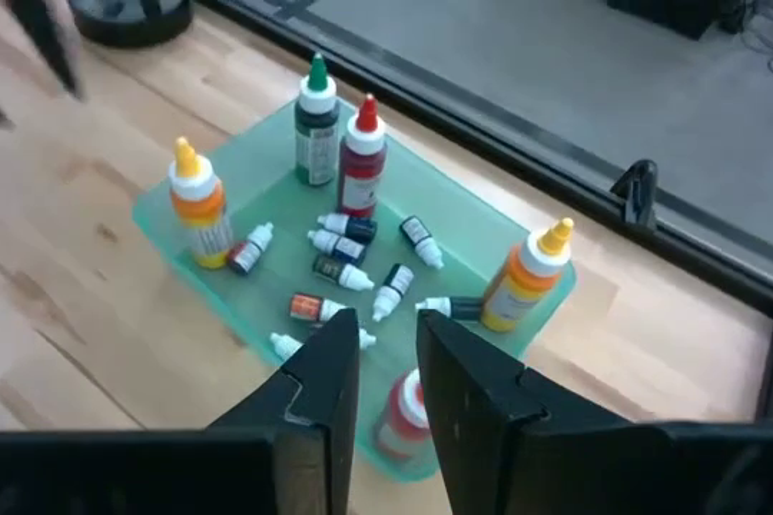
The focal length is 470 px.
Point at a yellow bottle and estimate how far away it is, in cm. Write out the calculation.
Position in the image: (198, 192)
Opposite edges: (174, 210), (223, 194)
Span in pixels = √((223 - 174)² + (210 - 194)²) = 52 px
Physical span ≈ 3.4 cm
Depth = focal length · physical span / span in pixels = 470 · 3.4 / 52 = 30.7 cm
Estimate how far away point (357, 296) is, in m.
0.366
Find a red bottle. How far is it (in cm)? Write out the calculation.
Position in the image: (362, 145)
Opposite edges: (341, 153), (384, 158)
Span in pixels = √((384 - 341)² + (158 - 153)²) = 43 px
Physical span ≈ 3.2 cm
Depth = focal length · physical span / span in pixels = 470 · 3.2 / 43 = 35.0 cm
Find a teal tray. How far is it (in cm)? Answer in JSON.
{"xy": [477, 233], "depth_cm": 40.8}
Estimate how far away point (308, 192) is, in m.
0.416
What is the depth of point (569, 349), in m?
0.356
